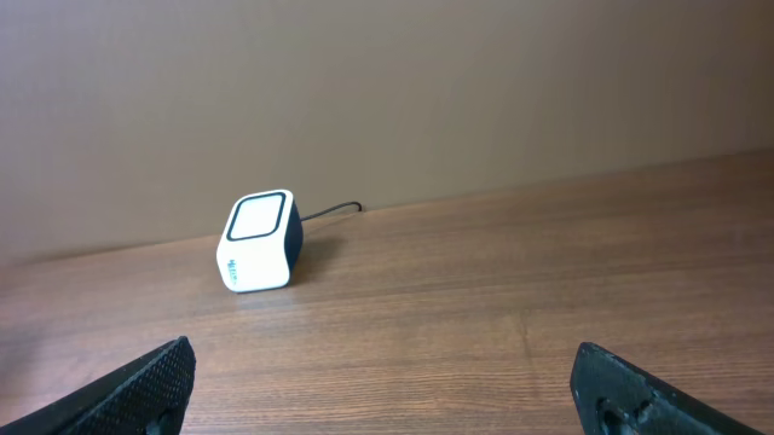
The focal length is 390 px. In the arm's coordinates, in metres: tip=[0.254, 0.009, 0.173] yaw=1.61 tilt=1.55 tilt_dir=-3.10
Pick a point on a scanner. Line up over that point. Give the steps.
Scanner: pixel (258, 242)
Going straight down, the gripper lands: below the picture
Offset right in the picture ~ -0.182 m
Offset up in the picture ~ 0.343 m
Picture right, in the arm's axes = (cos(yaw), sin(yaw)) = (cos(1.61), sin(1.61)) = (-0.039, 0.999)
Picture up, in the arm's axes = (-sin(yaw), cos(yaw)) = (-0.999, -0.039)
Move = offset right * picture right + offset up * picture up = -0.182 * (-0.039, 0.999) + 0.343 * (-0.999, -0.039) = (-0.336, -0.195) m
New position = tip + move = (0.254, 0.009) + (-0.336, -0.195) = (-0.082, -0.186) m
Length of the move = sqrt((-0.336)**2 + (-0.195)**2) = 0.388 m
Already lined up (within 0.02 m)? 0.388 >= 0.02, so no
